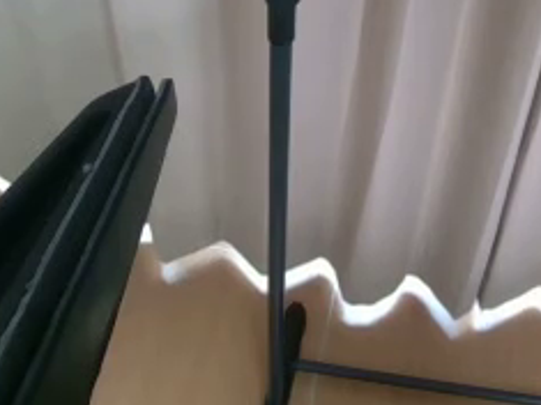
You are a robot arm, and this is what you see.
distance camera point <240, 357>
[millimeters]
Depth: 1394 millimeters.

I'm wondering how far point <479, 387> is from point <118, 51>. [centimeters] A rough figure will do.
Around 83 centimeters.

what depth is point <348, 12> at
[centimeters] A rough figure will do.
Depth: 101 centimeters.

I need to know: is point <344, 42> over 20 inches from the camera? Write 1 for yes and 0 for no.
1

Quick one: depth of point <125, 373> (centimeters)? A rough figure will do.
It's roughly 138 centimeters from the lens.

